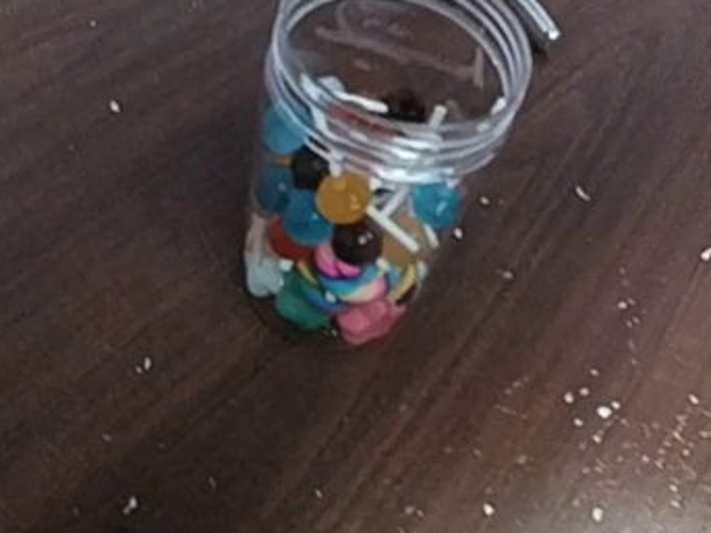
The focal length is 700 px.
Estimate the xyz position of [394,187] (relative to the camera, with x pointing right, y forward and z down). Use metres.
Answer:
(0.010, 0.175, -0.020)

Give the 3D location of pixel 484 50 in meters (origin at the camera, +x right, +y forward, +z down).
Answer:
(0.033, 0.173, -0.056)

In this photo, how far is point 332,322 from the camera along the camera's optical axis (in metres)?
0.229

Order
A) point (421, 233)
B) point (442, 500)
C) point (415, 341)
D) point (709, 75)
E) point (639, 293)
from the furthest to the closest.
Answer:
point (709, 75)
point (639, 293)
point (415, 341)
point (442, 500)
point (421, 233)

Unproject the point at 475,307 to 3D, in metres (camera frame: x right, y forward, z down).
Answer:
(0.045, 0.262, 0.016)

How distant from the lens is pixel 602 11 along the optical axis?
0.373 meters

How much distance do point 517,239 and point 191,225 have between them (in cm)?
13.0

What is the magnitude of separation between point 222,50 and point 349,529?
209mm

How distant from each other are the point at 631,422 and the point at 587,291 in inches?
2.25

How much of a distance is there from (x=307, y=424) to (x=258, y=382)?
22 millimetres

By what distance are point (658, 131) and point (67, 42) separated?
0.293 meters

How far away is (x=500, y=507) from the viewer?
22.6cm

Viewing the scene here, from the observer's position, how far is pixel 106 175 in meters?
0.259

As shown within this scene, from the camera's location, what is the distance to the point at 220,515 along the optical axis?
20.9 cm

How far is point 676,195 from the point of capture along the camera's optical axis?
1.024 ft

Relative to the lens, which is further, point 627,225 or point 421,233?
point 627,225

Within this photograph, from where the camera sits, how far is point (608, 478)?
237mm

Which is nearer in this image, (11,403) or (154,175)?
(11,403)

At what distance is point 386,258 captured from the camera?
19.4cm

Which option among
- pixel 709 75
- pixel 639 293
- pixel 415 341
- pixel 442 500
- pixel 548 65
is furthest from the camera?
pixel 709 75

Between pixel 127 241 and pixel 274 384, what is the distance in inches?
2.98

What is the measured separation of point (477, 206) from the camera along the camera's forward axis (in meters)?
0.286

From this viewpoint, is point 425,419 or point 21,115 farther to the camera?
point 21,115
